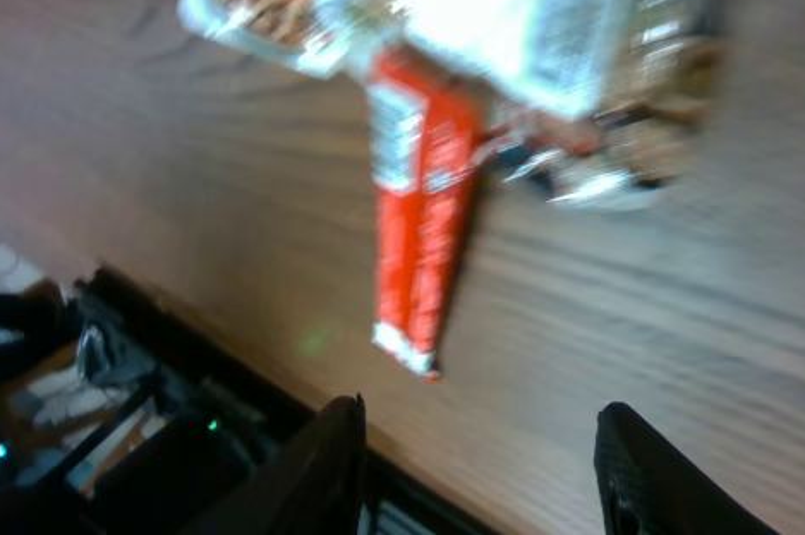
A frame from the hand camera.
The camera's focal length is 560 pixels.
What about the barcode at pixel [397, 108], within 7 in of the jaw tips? Yes.
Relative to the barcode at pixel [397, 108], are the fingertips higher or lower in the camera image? Lower.
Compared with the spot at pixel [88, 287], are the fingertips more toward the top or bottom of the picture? Bottom.
